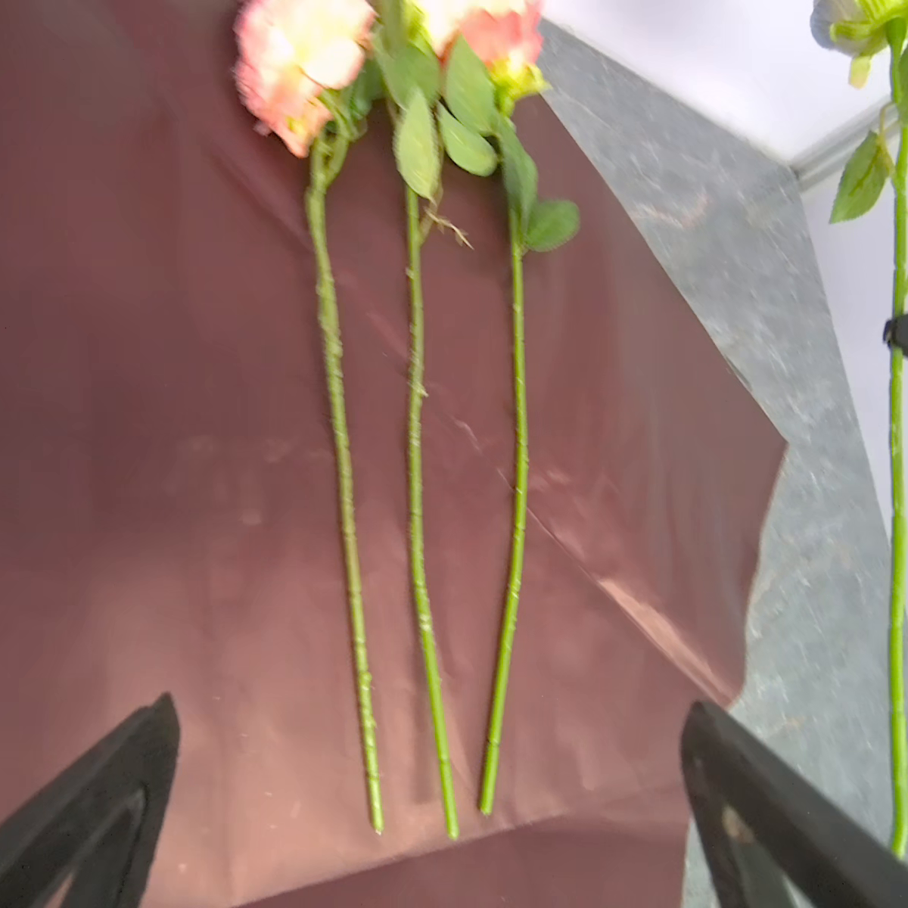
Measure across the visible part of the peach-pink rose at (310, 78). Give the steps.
True span ≈ 6.1 cm
Opposite edges: (236, 78), (353, 78)
Span in pixels = 353 − 236 = 117 px
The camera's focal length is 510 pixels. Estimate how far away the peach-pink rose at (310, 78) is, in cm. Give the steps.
Depth = focal length × true span / span in pixels = 510 × 6.1 / 117 = 26.6 cm
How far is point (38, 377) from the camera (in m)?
0.212
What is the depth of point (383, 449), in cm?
28.0
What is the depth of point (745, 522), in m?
0.423
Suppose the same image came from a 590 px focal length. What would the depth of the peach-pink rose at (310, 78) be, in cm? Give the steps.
Depth = focal length × true span / span in pixels = 590 × 6.1 / 117 = 30.8 cm
